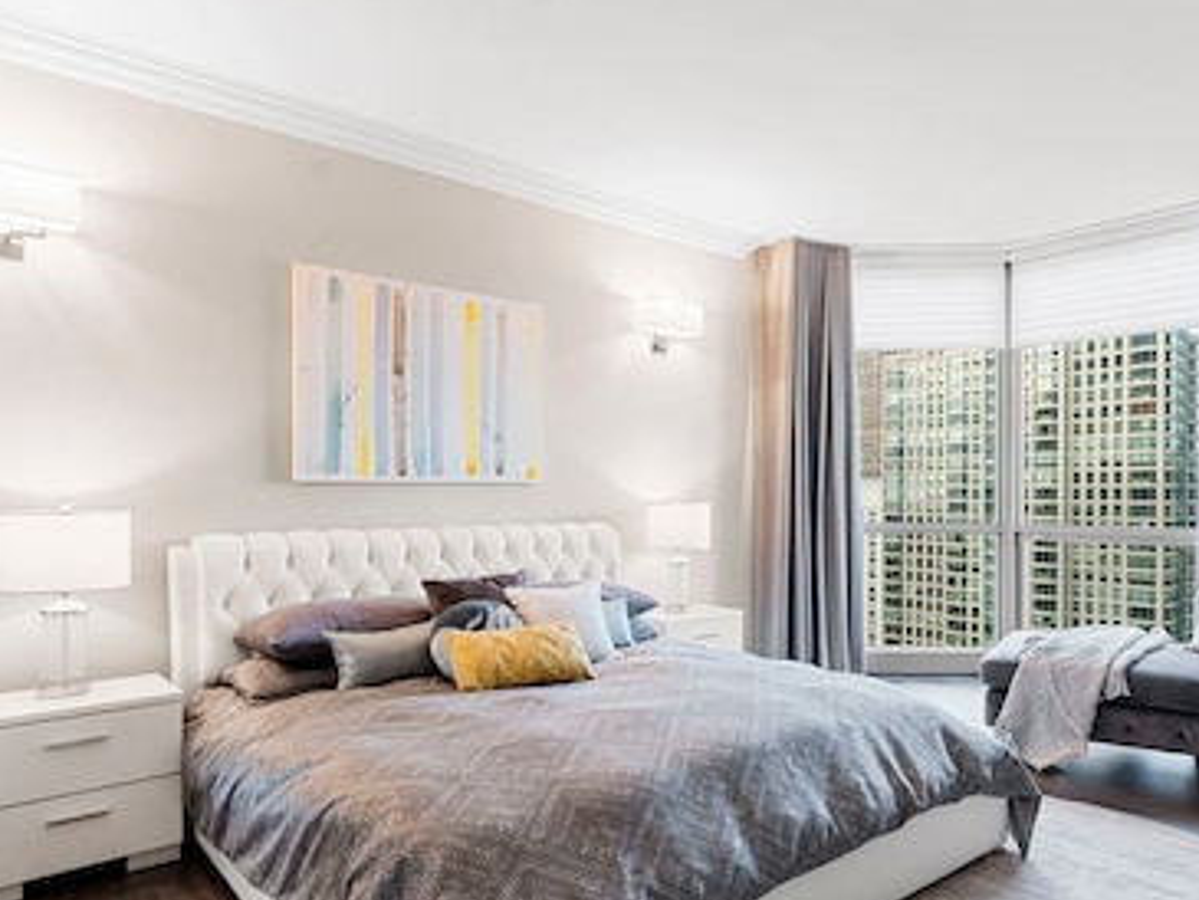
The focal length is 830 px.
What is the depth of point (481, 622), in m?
3.090
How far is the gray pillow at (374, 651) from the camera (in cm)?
293.6
